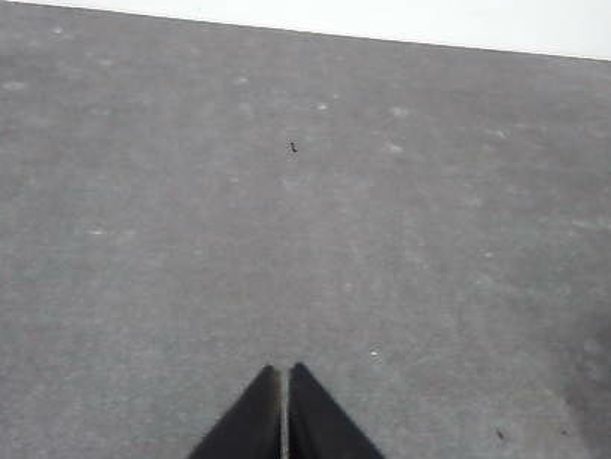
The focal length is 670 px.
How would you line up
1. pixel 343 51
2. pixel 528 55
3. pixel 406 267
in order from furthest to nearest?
pixel 528 55
pixel 343 51
pixel 406 267

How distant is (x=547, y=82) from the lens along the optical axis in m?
0.665

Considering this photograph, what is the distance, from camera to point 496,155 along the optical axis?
1.669 ft

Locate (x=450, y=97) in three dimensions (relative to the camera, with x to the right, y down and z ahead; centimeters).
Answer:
(12.8, -11.7, 60.1)

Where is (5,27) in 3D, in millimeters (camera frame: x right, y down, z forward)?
(-275, -185, 612)

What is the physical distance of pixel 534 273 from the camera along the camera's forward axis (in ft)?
1.252

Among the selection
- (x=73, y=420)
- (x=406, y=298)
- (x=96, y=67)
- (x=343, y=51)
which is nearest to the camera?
(x=73, y=420)

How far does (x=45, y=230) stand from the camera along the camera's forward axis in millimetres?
356

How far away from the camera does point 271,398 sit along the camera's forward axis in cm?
10.6

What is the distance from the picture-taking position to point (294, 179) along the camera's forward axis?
1.444ft

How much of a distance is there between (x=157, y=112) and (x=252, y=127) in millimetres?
72

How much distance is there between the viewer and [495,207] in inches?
17.35

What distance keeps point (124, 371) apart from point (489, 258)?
8.46 inches

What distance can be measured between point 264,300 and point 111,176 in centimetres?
14.4

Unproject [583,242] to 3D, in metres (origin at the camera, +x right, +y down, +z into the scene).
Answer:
(0.168, 0.008, 0.417)

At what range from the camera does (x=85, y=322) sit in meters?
0.302

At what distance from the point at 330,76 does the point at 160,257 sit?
0.316m

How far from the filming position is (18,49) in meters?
0.569

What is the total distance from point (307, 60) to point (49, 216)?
340 mm

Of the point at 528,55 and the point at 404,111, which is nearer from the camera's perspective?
the point at 404,111

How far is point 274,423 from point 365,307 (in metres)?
0.238

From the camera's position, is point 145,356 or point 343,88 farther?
point 343,88

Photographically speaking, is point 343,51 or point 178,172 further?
point 343,51
